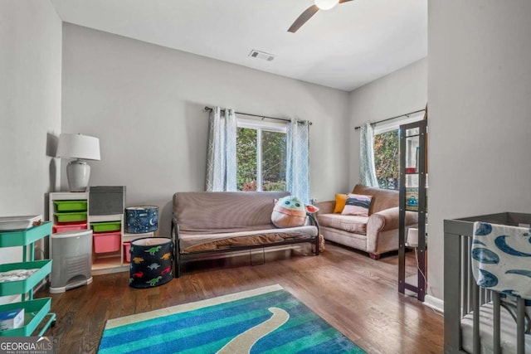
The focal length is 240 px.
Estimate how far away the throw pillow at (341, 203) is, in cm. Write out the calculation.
Edges: (341, 193), (339, 213)
Physical size ~ 35.7 cm
Apparent size = sqrt((341 - 339)**2 + (213 - 193)**2) = 20 px
Depth = focal length * physical size / apparent size = 240 * 35.7 / 20 = 428.4 cm
